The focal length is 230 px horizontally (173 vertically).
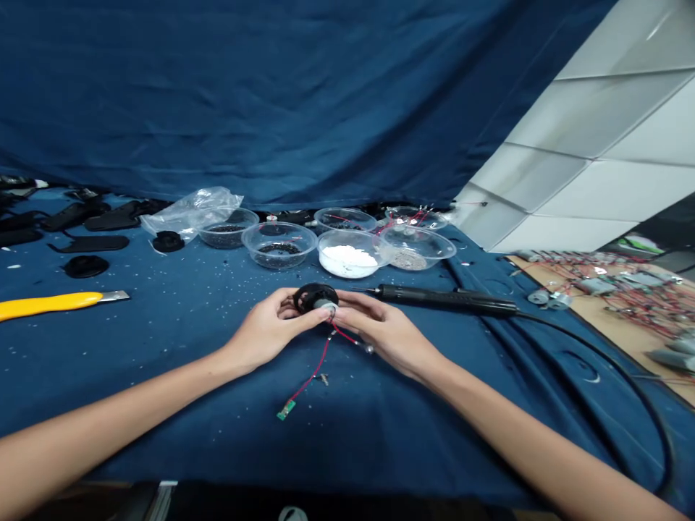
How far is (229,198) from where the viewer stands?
0.484 m

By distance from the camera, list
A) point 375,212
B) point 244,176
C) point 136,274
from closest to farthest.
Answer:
point 136,274 < point 244,176 < point 375,212

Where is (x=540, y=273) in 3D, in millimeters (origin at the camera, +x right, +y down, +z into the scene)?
(381, 35, 589)

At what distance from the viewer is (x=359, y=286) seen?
1.367 ft

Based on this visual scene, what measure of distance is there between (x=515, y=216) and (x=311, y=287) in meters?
0.510

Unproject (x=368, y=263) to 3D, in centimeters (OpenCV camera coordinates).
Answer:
(3.6, 0.8, 45.8)

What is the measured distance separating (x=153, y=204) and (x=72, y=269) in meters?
0.278

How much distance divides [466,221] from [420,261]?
0.957 feet

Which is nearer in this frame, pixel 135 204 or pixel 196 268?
pixel 196 268

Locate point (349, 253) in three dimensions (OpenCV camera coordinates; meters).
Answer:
(0.002, -0.019, 0.475)

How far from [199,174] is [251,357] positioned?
53.5 cm

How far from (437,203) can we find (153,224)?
70.6cm

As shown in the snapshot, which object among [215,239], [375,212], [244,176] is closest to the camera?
[215,239]

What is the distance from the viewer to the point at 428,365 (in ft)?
0.802

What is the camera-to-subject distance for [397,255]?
0.523 m

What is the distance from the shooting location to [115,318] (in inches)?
9.59

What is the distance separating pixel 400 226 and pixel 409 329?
38.0 centimetres

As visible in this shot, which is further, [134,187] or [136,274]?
[134,187]

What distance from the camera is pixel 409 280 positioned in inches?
18.60

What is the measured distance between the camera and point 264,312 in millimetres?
231

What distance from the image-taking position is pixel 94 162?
388 mm

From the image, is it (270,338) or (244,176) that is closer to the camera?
(270,338)

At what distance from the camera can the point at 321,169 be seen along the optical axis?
0.479m
